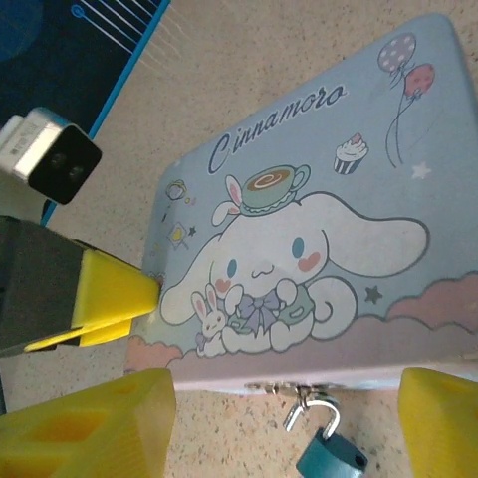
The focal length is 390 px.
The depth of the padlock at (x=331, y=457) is 16.1 cm.
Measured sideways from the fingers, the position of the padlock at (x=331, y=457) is 2.0 cm right.
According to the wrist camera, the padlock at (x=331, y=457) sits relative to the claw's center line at 7.9 cm down.
